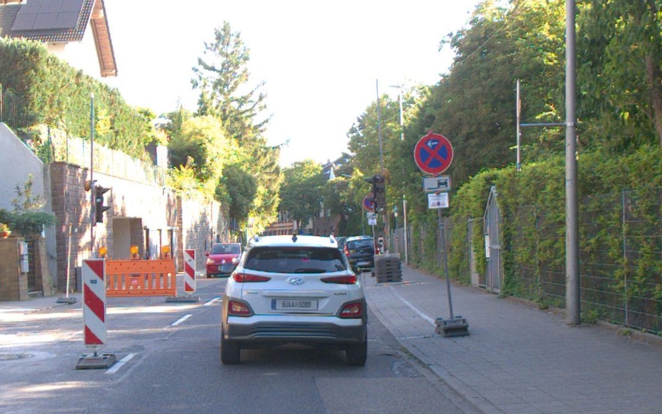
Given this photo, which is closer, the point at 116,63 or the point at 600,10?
the point at 600,10

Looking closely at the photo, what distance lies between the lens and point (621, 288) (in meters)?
14.8

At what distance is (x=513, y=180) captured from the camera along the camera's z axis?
2179cm

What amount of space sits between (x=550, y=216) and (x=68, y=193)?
1683cm

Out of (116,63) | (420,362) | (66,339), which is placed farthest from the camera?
(116,63)

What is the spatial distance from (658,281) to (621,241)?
136 centimetres

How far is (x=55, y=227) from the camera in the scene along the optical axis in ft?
98.2

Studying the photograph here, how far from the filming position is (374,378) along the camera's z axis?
35.9 feet

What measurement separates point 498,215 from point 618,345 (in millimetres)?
9929

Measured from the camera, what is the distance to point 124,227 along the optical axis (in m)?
40.9

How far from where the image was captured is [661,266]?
13.2 meters

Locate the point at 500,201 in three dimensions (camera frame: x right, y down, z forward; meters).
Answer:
(3.69, -0.12, 22.05)

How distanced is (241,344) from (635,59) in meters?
8.78

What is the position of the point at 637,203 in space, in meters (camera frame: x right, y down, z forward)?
(4.23, -0.04, 14.19)

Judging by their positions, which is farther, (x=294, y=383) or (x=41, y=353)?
(x=41, y=353)

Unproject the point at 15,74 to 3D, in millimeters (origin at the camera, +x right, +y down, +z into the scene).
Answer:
(-10106, -4069, 31082)

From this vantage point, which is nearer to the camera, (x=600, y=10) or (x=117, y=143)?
(x=600, y=10)

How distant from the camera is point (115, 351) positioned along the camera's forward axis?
13.5m

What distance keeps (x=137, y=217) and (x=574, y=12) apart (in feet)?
90.4

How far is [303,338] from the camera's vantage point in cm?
1135

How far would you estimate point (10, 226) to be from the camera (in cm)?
2782

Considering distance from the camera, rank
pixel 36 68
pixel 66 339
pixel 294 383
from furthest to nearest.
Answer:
pixel 36 68 > pixel 66 339 > pixel 294 383

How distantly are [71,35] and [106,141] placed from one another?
1418 cm
